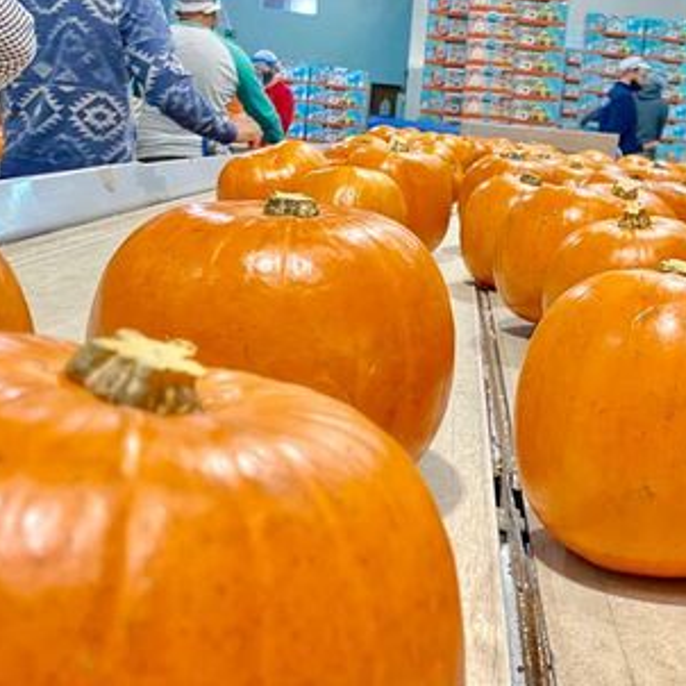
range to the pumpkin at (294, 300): 46.7 inches
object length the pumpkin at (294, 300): 10.7 inches
